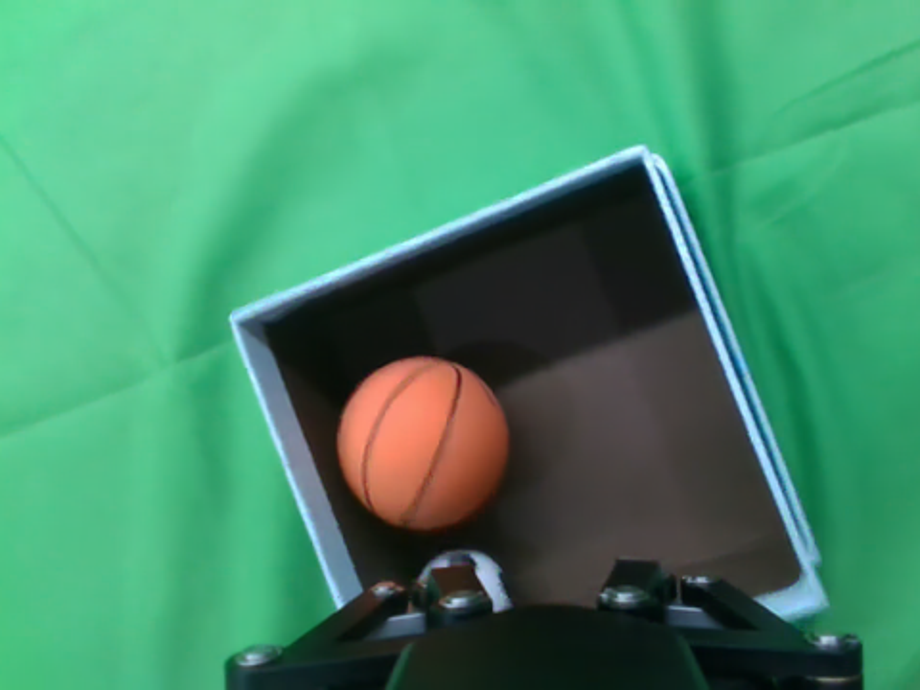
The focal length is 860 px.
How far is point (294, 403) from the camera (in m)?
0.30
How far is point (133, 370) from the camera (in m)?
0.36
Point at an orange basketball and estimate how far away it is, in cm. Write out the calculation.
Position in the image: (424, 424)
Opposite edges: (422, 357), (422, 529)
Span in pixels = 529 − 357 = 172 px
True span ≈ 6.0 cm
Distance from the camera = focal length × true span ÷ span in pixels = 860 × 6.0 ÷ 172 = 30.0 cm
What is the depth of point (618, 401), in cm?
33.8
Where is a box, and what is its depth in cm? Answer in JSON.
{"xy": [551, 290], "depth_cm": 34.0}
